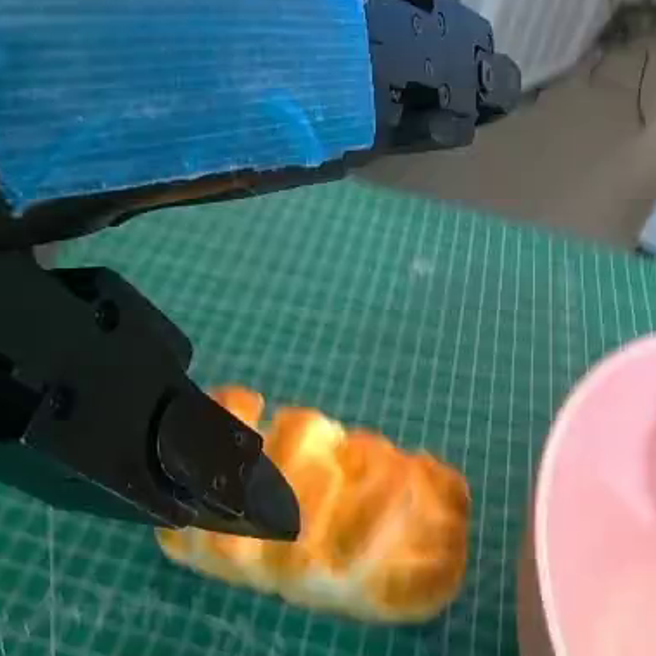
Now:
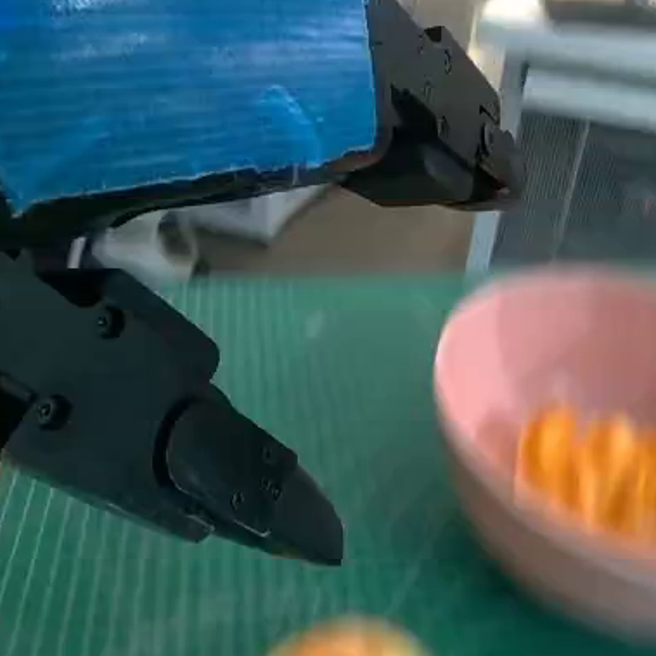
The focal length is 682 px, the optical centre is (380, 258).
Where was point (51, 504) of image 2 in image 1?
hidden
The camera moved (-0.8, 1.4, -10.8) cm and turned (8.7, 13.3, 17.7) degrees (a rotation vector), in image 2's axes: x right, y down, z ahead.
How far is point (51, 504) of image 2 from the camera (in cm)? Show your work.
Match in image 1: hidden, so can't triangulate
Estimated depth ≈ 32.9 cm
